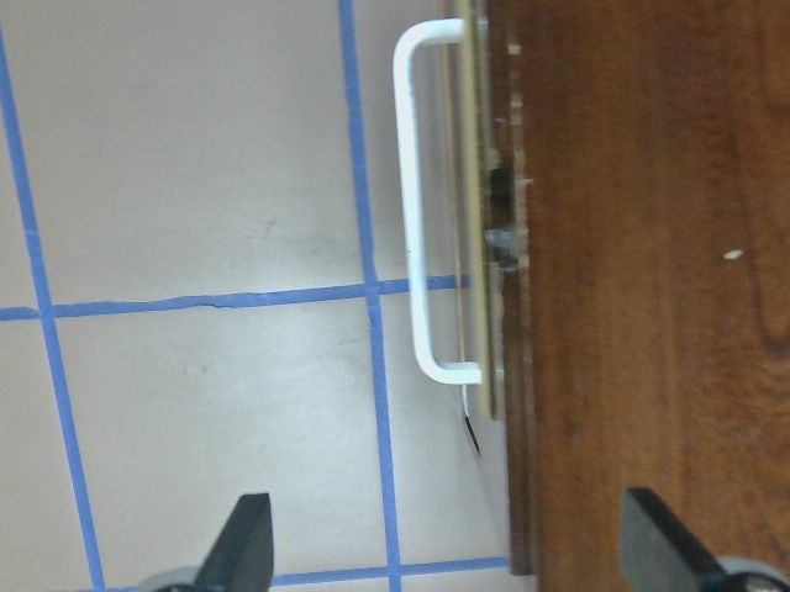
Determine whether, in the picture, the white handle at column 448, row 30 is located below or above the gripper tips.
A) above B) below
A) above
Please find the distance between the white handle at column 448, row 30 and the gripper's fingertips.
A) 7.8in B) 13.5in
A) 7.8in
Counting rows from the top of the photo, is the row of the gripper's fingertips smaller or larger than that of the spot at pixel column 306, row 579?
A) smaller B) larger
A) smaller
